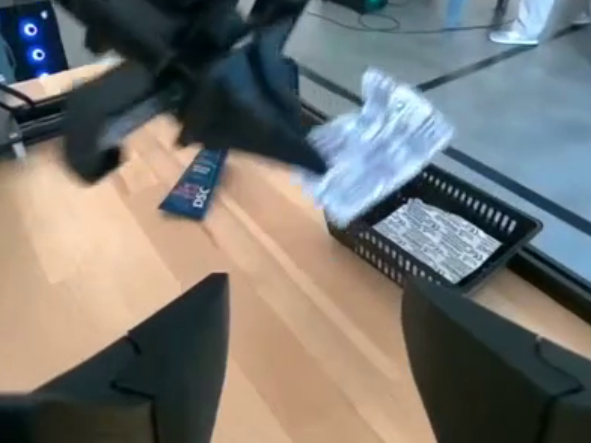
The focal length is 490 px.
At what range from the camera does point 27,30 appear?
2208 mm

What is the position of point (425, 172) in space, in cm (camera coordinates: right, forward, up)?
(12.1, 46.0, 4.6)

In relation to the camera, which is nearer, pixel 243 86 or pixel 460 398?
pixel 460 398

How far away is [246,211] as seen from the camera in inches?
19.15

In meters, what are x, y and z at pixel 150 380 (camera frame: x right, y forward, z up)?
(-0.018, 0.061, -0.020)

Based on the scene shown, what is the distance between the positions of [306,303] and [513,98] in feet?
8.02

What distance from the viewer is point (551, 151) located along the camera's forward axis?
212.4 centimetres

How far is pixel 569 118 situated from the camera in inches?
91.75

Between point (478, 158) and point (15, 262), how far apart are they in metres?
1.96

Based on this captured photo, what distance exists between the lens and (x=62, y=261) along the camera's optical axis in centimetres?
43.1

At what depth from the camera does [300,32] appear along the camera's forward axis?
3.24 metres

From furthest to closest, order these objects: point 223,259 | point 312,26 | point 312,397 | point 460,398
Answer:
1. point 312,26
2. point 223,259
3. point 312,397
4. point 460,398

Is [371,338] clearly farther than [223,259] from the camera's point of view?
No

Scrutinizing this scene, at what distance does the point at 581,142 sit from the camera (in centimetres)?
217.3

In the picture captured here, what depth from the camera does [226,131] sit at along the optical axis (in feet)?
0.84

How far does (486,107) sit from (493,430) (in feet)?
8.47

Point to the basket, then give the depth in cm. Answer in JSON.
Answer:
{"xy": [440, 234], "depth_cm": 42.9}

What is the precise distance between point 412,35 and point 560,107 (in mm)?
1134
